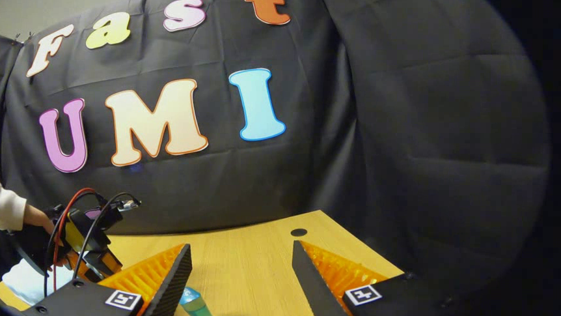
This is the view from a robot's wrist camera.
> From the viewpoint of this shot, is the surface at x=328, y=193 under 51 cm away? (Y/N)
N
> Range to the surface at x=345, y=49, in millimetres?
841 mm, roughly.
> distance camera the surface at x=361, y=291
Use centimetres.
Looks like 7.3 cm.
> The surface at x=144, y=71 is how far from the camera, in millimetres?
That's 617 mm.
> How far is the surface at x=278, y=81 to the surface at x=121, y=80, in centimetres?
approx 63.9 cm
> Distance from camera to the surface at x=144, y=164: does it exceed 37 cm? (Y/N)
Y
